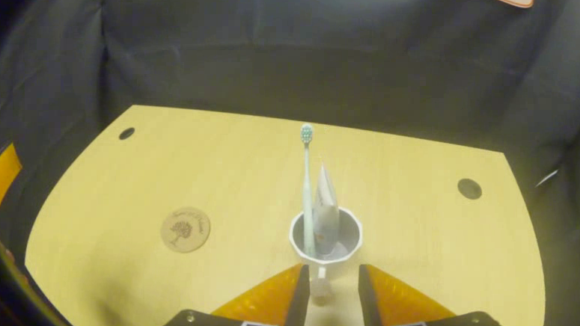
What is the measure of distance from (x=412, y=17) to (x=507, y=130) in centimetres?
39.8

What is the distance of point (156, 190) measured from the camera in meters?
0.444

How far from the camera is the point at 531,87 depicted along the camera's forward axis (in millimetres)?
313

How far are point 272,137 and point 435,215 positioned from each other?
1.286ft

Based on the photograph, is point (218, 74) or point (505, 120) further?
point (218, 74)

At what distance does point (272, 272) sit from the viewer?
0.316 metres

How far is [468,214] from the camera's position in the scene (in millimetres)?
340

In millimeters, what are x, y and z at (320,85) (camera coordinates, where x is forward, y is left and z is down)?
(531, -66, -203)

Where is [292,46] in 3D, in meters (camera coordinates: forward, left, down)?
(0.485, 0.006, -0.293)

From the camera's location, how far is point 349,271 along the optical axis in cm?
30.4

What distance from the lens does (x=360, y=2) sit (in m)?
0.361

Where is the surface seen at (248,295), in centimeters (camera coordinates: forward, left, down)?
(10.5, 2.5, 7.6)

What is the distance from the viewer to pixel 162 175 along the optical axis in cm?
47.7

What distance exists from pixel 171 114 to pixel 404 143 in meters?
0.668

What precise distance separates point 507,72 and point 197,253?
0.729 m

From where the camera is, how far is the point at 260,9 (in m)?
0.441

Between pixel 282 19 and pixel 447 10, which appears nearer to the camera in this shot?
pixel 447 10

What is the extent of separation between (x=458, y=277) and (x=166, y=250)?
46.7cm

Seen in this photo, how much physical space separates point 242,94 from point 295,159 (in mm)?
278

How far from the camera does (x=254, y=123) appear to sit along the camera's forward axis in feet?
1.985

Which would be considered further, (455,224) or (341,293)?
(455,224)
